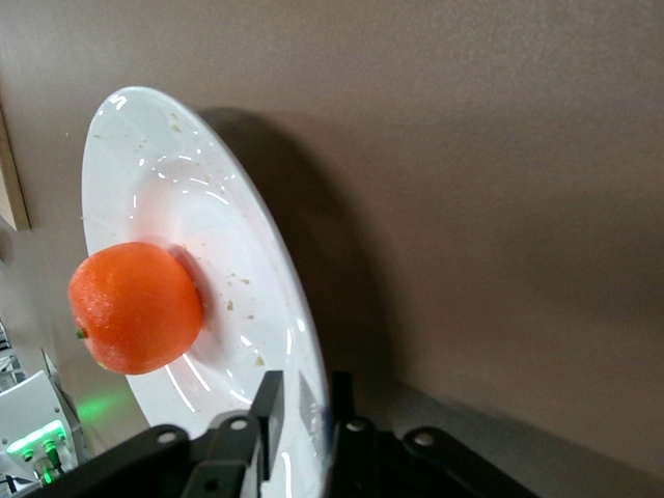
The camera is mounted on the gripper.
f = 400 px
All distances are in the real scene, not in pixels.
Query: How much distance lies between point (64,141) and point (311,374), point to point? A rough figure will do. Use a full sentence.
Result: The Euclidean distance from point (64,141) to point (311,374) measures 36 cm.
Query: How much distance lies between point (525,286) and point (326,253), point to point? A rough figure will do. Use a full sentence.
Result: The Euclidean distance from point (525,286) to point (326,253) measures 8 cm.
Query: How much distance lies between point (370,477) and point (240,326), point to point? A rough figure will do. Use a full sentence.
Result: The Euclidean distance from point (370,477) to point (240,326) measures 13 cm.
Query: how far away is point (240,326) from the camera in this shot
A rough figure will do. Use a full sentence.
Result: Point (240,326) is at a depth of 20 cm.
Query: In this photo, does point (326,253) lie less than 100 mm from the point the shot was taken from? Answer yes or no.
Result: no
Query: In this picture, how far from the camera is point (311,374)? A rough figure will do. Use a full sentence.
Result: Seen from the camera, point (311,374) lies at a depth of 12 cm.
